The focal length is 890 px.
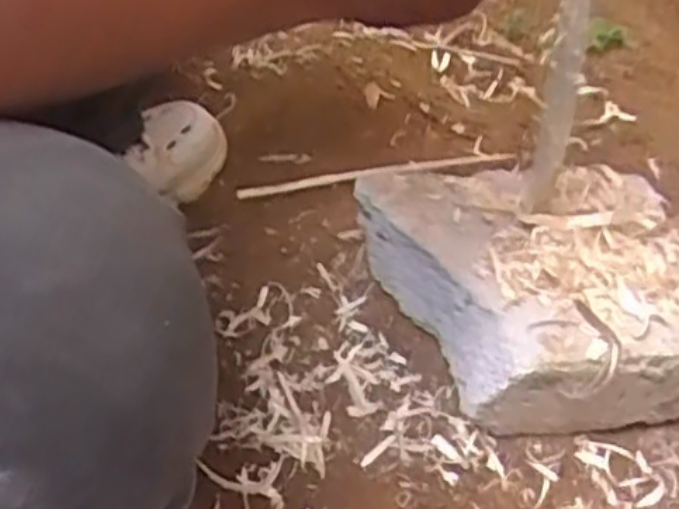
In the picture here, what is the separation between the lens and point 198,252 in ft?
2.628

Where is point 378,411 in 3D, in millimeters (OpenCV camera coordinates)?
(28, 112, 634)

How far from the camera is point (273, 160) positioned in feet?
2.714

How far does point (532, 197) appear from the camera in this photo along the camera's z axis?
638mm

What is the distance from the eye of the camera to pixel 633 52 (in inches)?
44.10

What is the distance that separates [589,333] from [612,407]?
0.052 meters

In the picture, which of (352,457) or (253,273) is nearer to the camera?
(352,457)

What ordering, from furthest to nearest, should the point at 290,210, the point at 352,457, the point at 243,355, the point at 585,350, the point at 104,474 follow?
the point at 290,210 → the point at 243,355 → the point at 352,457 → the point at 585,350 → the point at 104,474

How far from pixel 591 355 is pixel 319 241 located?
0.275 meters

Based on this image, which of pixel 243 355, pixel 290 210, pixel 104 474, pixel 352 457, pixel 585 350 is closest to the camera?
pixel 104 474

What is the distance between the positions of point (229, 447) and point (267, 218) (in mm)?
218

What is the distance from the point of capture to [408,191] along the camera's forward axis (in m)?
0.667

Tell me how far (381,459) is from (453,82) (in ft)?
1.731

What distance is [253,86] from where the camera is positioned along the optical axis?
2.935 feet

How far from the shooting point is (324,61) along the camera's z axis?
3.060 ft

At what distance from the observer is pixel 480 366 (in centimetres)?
57.0

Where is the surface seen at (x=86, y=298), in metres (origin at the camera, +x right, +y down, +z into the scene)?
(-0.067, 0.012, 0.233)

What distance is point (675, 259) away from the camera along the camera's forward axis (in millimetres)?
607

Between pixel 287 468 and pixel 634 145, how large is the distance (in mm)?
540

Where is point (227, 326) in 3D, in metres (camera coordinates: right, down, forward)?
(-0.093, 0.060, 0.730)

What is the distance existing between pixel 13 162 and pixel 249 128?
0.622 metres

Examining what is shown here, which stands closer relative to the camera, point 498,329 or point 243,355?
point 498,329

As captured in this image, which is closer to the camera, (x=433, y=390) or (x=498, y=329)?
(x=498, y=329)
